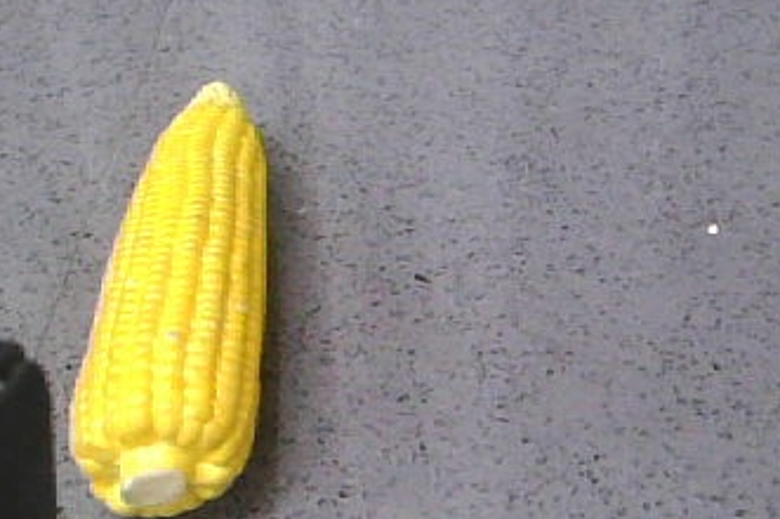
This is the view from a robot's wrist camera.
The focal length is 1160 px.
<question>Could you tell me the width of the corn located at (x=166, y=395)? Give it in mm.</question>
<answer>around 48 mm</answer>
